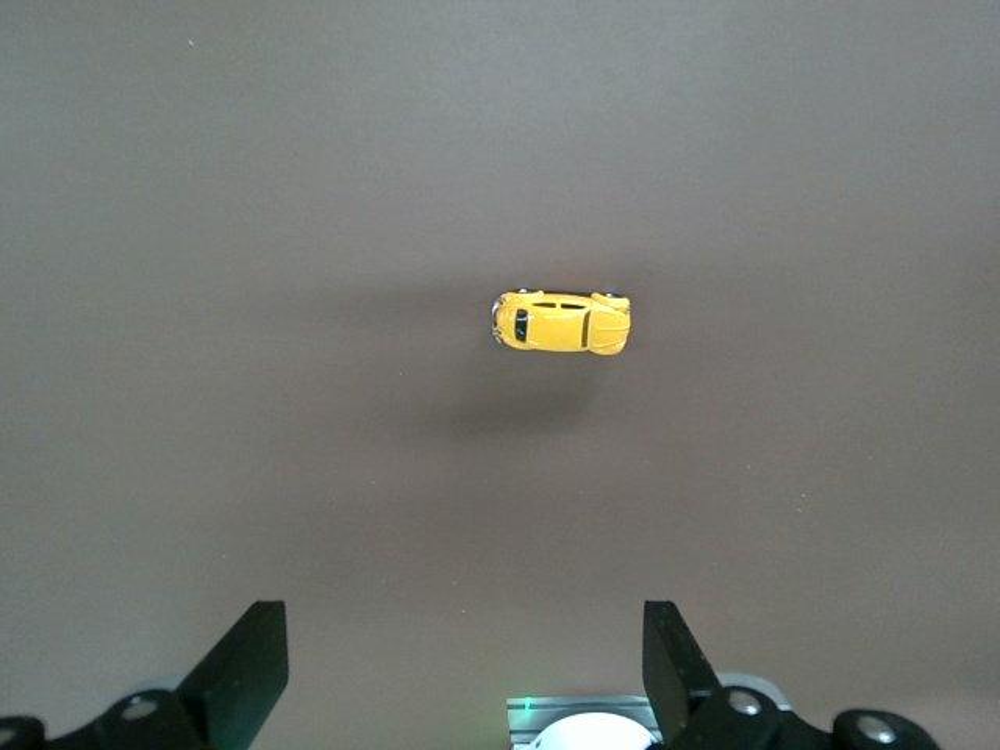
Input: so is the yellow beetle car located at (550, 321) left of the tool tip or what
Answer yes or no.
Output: no
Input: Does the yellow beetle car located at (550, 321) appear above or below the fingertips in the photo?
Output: above
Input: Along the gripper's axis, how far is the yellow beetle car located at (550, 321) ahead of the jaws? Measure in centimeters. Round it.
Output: 31 cm
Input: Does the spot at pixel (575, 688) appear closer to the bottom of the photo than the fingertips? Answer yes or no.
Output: yes
